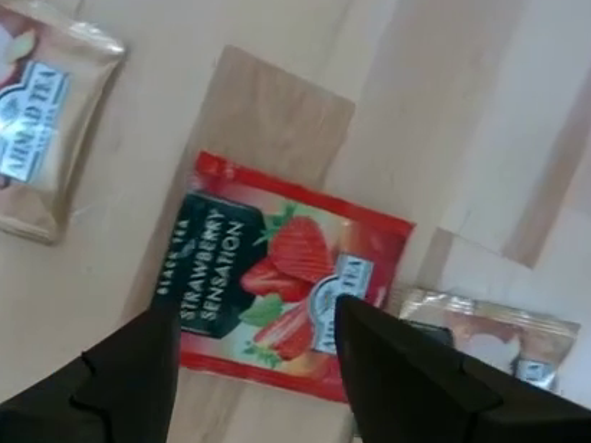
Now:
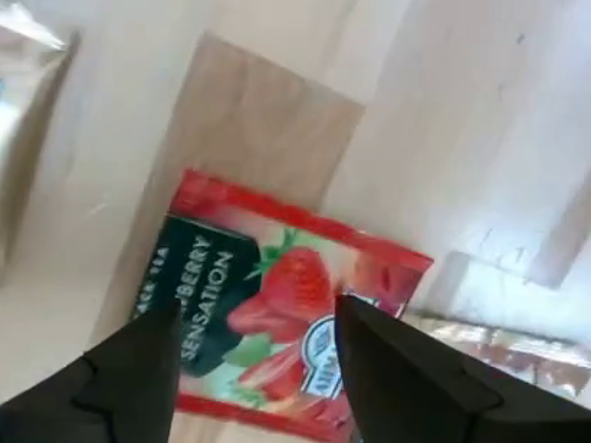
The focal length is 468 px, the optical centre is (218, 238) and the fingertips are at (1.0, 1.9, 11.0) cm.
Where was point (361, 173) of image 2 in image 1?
[357, 159]
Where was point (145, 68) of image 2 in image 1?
[181, 71]
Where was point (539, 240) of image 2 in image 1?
[513, 223]
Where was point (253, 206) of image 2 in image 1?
[259, 182]
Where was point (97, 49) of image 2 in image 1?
[144, 55]
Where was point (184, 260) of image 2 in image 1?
[203, 230]
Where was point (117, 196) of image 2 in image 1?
[155, 173]
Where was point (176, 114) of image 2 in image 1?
[203, 109]
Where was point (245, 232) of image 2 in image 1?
[251, 204]
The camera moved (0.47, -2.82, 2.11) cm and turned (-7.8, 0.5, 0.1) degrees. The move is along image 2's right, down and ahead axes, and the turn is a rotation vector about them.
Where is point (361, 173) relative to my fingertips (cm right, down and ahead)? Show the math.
In image 1: (357, 159)
Lens distortion: small
Without the rotation = (357, 159) rotated by (7.8, -0.5, -0.1) degrees = (357, 92)
Parallax in y = 92 - 173 = -81 px
Pixels from centre = 92 - 238 = -146 px
Depth = (focal length * move down - pixels from centre * move ahead) / parallax = (468 * (-2.82) - (-146) * 2.11) / (-81) = (-1319.76 - (-308.06)) / (-81) = -1011.7 / (-81) = 12.5 cm
Right of the camera = (x - centre x) * depth / focal length = (361 - 218) * 12.5 / 468 = 3.8 cm
Down from the camera = (y - centre y) * depth / focal length = (173 - 238) * 12.5 / 468 = -1.7 cm
Offset = (right, down, depth) - fingertips = (3.8, -1.7, 12.5) - (1.0, 1.9, 11.0) = (2.8, -3.6, 1.5) cm
Would closing now pinch that exact spot? no
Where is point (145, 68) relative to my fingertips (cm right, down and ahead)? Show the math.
In image 1: (181, 71)
Lens distortion: small
Without the rotation = (181, 71) rotated by (7.8, -0.5, -0.1) degrees = (174, -5)
Parallax in y = -5 - 68 = -73 px
Pixels from centre = -5 - 238 = -243 px
Depth = (focal length * move down - pixels from centre * move ahead) / parallax = (468 * (-2.82) - (-243) * 2.11) / (-73) = (-1319.76 - (-512.73)) / (-73) = -807.03 / (-73) = 11.1 cm
Right of the camera = (x - centre x) * depth / focal length = (145 - 218) * 11.1 / 468 = -1.7 cm
Down from the camera = (y - centre y) * depth / focal length = (68 - 238) * 11.1 / 468 = -4.0 cm
Offset = (right, down, depth) - fingertips = (-1.7, -4.0, 11.1) - (1.0, 1.9, 11.0) = (-2.7, -5.9, 0.1) cm
Would closing now pinch that exact spot? no
